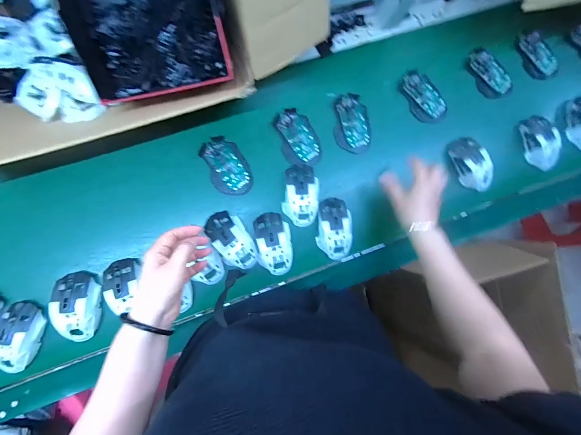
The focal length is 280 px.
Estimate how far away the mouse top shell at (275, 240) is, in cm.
52.4
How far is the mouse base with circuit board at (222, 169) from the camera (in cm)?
53.2
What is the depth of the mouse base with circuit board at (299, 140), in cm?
54.2
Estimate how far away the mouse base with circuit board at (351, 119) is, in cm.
55.8
